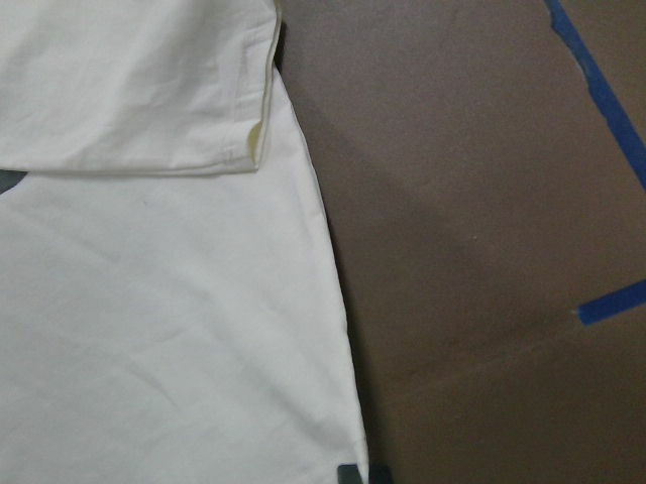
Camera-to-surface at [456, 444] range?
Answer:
roughly 23.2 cm
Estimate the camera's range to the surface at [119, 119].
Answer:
roughly 30.0 cm
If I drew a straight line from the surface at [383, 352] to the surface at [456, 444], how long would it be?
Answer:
roughly 5.7 cm
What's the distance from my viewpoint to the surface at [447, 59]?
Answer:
roughly 25.7 cm
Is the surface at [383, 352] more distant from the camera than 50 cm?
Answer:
no
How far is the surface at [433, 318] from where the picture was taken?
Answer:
roughly 24.2 cm
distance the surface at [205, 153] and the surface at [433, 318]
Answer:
roughly 16.4 cm
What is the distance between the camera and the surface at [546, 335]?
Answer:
roughly 22.9 cm
